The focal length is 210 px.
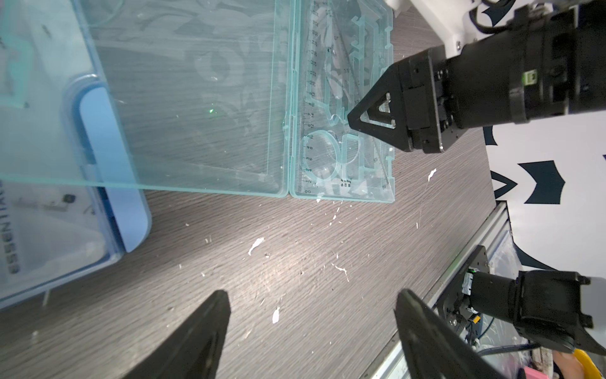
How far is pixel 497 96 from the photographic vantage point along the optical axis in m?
0.130

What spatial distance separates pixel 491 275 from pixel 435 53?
384 mm

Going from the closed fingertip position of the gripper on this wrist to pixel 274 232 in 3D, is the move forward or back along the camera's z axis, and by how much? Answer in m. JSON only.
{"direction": "forward", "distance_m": 0.089}

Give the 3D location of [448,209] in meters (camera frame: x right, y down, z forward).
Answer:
(0.256, 0.044, 0.381)

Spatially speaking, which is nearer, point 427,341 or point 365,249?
point 427,341

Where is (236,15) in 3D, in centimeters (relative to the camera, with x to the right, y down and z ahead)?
(-5.8, -13.2, 17.8)

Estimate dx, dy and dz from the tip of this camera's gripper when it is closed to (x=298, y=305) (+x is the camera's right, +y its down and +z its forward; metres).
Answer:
(-0.007, 0.054, 0.098)

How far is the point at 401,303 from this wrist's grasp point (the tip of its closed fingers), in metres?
0.040

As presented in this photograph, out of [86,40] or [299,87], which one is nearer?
[86,40]

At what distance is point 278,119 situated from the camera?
0.195 m

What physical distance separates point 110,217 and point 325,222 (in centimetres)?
16.4

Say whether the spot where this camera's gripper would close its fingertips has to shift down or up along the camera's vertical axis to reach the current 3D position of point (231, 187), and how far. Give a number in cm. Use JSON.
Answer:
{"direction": "up", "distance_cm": 4.8}

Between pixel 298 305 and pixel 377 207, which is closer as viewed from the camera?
pixel 298 305

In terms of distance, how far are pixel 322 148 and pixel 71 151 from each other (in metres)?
0.178

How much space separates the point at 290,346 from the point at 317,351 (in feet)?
0.112

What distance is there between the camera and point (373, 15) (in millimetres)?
292

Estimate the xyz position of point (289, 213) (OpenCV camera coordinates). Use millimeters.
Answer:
(-15, 25, 195)

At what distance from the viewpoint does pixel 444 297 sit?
0.335m

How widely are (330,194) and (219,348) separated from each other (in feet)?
0.523

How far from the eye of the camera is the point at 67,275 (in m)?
0.110

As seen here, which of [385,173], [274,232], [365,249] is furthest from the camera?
[385,173]

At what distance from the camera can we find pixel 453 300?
34.6 centimetres

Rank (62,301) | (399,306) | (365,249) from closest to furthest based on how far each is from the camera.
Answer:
1. (399,306)
2. (62,301)
3. (365,249)

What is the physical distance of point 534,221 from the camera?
53.0cm

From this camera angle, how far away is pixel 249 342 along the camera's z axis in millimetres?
165

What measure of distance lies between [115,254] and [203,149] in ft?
0.257

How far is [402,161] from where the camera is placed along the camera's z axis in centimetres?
30.7
